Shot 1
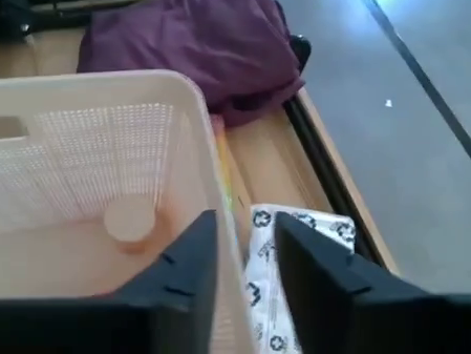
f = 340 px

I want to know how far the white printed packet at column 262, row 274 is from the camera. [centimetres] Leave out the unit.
32.7
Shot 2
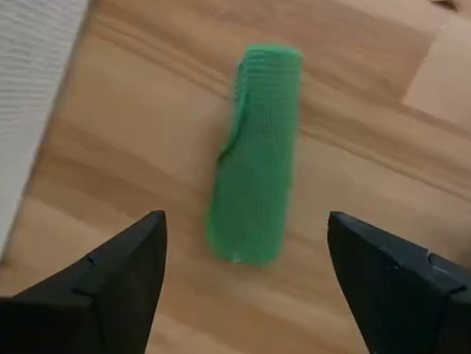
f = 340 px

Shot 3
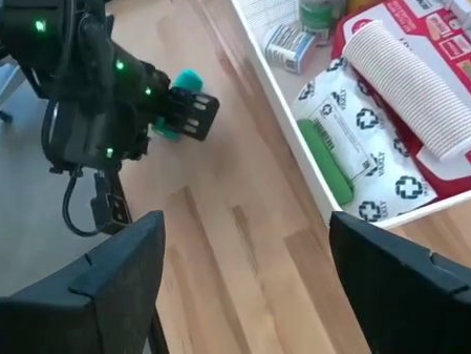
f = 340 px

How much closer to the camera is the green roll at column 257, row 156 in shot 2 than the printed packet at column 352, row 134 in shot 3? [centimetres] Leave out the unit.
20.3
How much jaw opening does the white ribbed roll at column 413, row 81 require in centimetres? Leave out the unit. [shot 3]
5.1
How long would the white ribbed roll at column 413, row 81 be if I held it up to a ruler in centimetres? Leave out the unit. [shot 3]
16.7
